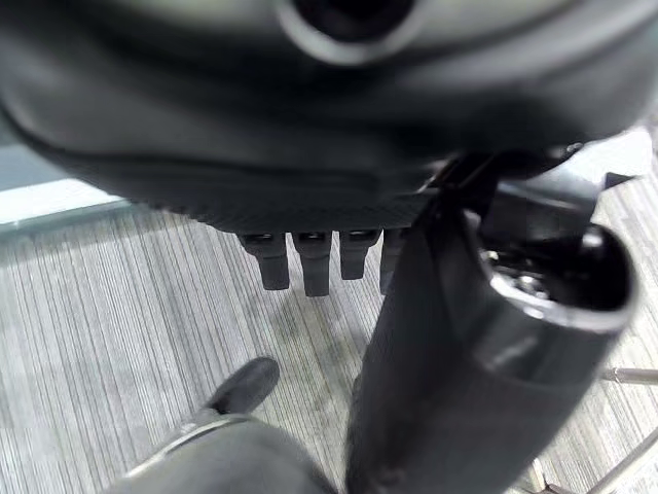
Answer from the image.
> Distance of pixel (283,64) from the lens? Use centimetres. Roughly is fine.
I'd say 5 cm.
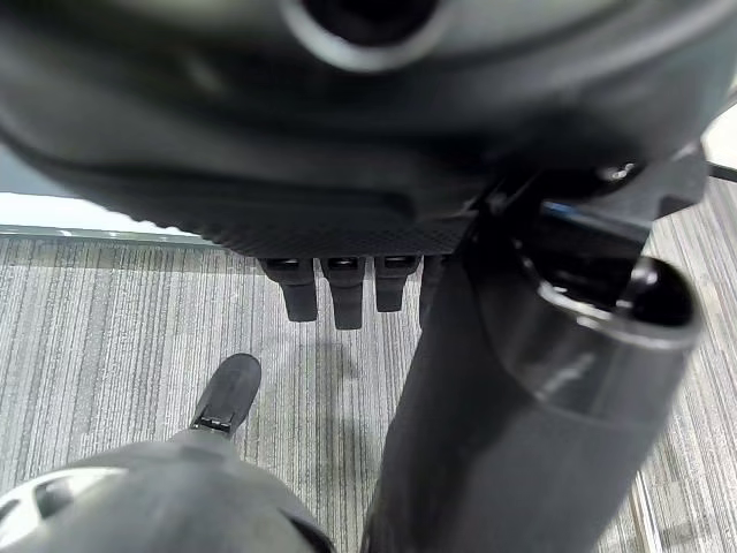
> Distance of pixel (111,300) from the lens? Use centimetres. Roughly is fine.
I'd say 56 cm.
